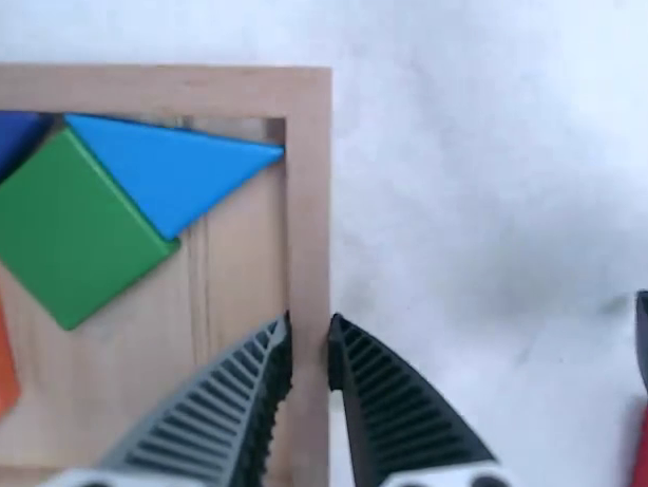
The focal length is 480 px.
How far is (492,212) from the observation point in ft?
0.46

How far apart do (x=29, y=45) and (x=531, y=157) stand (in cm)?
13.8

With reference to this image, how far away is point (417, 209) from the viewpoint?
5.47 inches

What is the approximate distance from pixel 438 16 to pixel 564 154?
0.05 m

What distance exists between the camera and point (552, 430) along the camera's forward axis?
0.16m

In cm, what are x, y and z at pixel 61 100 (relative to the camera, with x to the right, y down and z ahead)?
(-6.9, -3.7, 12.6)

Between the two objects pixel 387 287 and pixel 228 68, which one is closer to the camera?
pixel 228 68

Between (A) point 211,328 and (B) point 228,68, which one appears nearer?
(B) point 228,68

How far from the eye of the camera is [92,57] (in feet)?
0.41

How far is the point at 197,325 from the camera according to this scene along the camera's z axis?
15.0 cm

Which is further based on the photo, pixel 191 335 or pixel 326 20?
pixel 191 335

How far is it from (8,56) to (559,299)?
0.559ft

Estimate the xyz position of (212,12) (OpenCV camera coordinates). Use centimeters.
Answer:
(-2.8, -5.9, 12.3)

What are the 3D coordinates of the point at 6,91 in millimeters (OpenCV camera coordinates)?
(-83, -40, 125)

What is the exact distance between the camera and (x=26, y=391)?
158 millimetres

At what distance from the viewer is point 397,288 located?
0.15 meters

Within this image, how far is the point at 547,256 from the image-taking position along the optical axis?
14.4 centimetres

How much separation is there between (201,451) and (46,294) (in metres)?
0.08

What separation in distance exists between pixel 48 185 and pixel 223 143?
50 mm

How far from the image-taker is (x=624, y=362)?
15.5 centimetres
